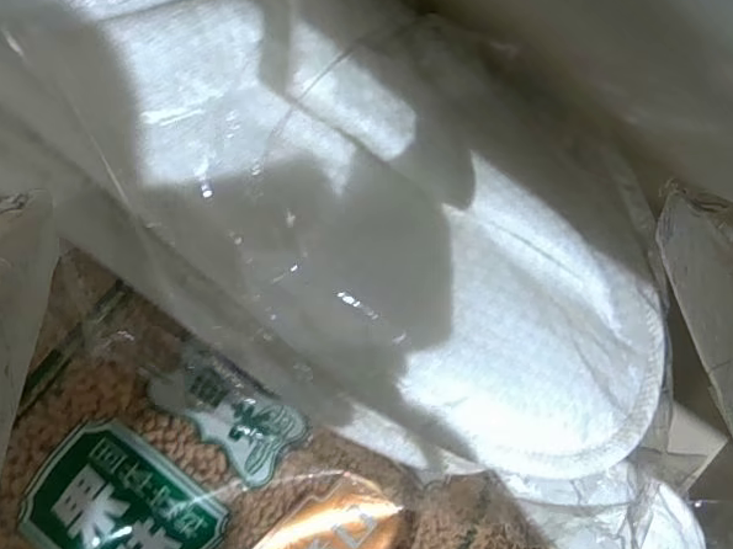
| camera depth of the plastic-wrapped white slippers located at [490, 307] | 169 mm |
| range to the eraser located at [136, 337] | not in the image |
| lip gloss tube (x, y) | not in the image |
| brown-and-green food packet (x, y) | [170, 504] |
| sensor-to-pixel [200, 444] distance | 164 mm |
